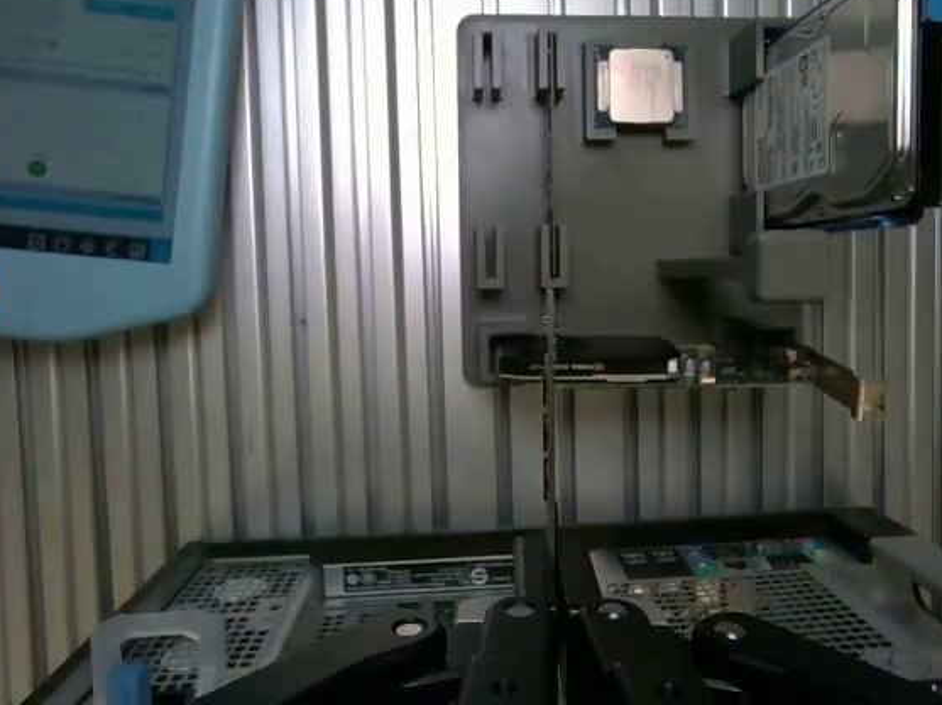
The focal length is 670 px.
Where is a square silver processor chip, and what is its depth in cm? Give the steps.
Position in the image: (640, 80)
Edge pixels: (597, 87), (682, 87)
Apparent size = 682 - 597 = 85 px
Physical size ≈ 4.9 cm
Distance from the camera = focal length * physical size / apparent size = 670 * 4.9 / 85 = 38.6 cm
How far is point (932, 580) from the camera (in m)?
0.315
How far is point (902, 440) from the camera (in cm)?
41.9
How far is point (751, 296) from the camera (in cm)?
27.0
